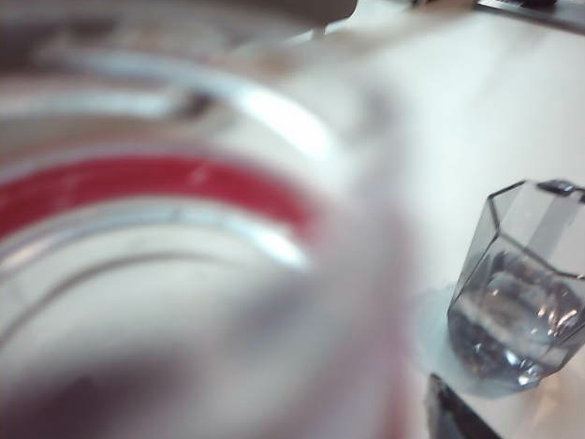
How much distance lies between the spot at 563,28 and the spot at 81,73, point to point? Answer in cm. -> Around 98.1 centimeters
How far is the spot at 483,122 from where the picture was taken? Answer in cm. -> Around 53.8 centimeters
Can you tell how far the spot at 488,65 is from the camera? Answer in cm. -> Around 70.3 centimeters
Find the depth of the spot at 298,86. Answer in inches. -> Around 23.1 inches
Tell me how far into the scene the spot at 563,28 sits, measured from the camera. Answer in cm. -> Around 92.9 centimeters
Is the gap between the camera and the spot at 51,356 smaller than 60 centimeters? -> Yes
